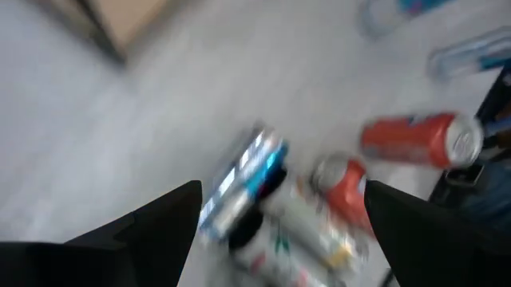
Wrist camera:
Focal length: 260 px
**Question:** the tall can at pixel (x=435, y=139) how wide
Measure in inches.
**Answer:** Approx. 2.3 inches

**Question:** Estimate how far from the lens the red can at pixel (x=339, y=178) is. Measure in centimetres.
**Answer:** Approx. 31.6 centimetres

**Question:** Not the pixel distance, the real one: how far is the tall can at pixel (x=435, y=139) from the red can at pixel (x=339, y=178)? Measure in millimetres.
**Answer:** Approx. 109 millimetres

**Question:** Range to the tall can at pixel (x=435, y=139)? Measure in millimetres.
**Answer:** Approx. 275 millimetres

